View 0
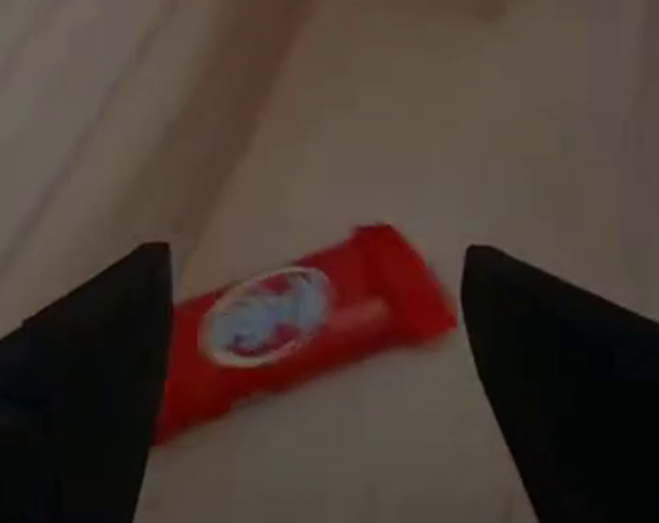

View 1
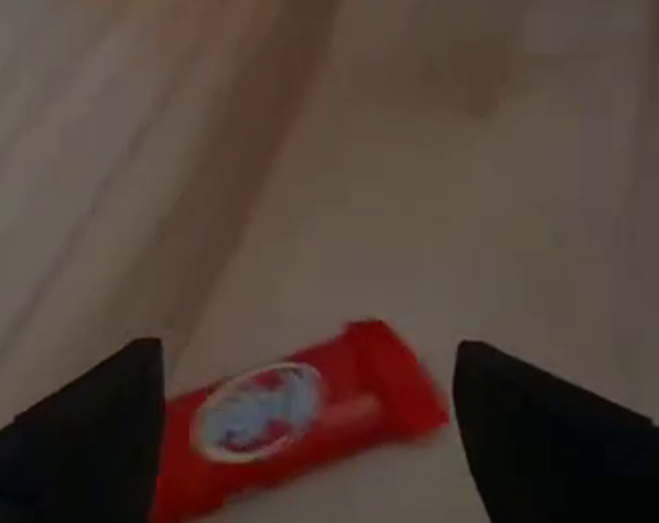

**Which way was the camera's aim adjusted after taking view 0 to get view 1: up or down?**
Up

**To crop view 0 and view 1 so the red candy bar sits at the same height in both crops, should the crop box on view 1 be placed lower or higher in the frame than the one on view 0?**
Lower

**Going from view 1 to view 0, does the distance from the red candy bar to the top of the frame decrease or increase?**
Decrease

